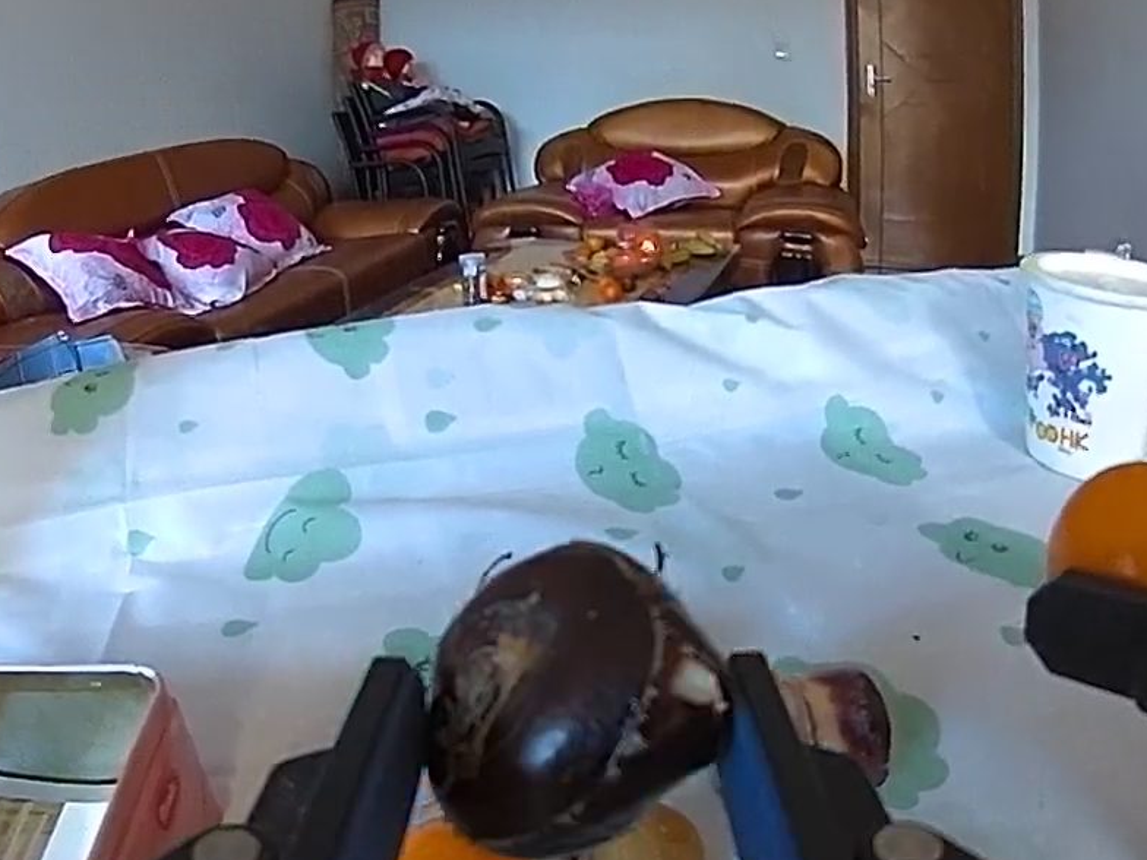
- Using a heat-style depth colormap where near is light and far is dark, would the pale round fruit at pixel x=648, y=859 or the white mug be the lighter patch? Answer the white mug or the pale round fruit at pixel x=648, y=859.
= the pale round fruit
- With only the camera's flash lighting them and equally reflective surfaces, which should I tell someone will look brighter, the dark purple-brown fruit at pixel x=580, y=720 or the pale round fruit at pixel x=648, y=859?
= the dark purple-brown fruit
- Considering only the dark purple-brown fruit at pixel x=580, y=720 and the white mug, is the white mug in the foreground or the background?
= the background
- If this photo were flipped top-to-bottom, would the white mug appear to the right or left of the pale round fruit at pixel x=648, y=859?
= right
- Were the dark purple-brown fruit at pixel x=580, y=720 and the white mug swapped, would the camera then see the dark purple-brown fruit at pixel x=580, y=720 to the right or left of the white mug?
= right
